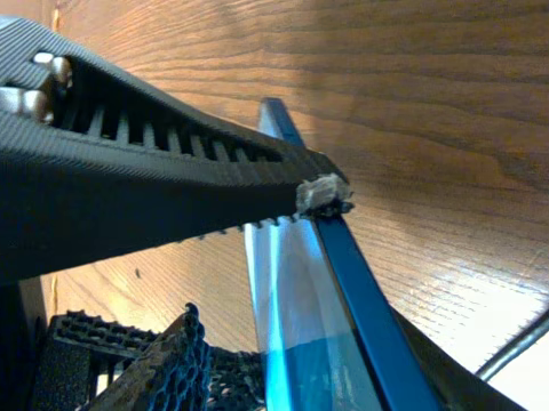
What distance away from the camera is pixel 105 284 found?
506mm

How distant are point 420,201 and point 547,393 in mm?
83

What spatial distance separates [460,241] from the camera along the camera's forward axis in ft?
0.502

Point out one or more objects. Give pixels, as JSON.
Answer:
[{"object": "phone", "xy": [307, 308]}]

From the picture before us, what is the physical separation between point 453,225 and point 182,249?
0.241m

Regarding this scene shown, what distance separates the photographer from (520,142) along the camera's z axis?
136mm

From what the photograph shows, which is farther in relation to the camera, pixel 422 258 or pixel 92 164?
pixel 422 258

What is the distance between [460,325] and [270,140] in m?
0.125

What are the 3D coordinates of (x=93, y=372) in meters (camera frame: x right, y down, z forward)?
(-0.061, 0.056, 0.123)

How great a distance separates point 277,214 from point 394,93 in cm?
13.0

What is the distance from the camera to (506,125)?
0.455 feet

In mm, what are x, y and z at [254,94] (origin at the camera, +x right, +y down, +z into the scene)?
(-13, -75, 249)

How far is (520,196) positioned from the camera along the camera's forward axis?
13.6 centimetres

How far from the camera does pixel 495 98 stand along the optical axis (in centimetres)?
14.1

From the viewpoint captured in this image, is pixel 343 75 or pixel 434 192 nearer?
pixel 434 192

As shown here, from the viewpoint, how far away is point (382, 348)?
0.059 meters

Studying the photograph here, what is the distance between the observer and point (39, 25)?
7.8 centimetres

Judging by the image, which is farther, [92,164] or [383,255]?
[383,255]
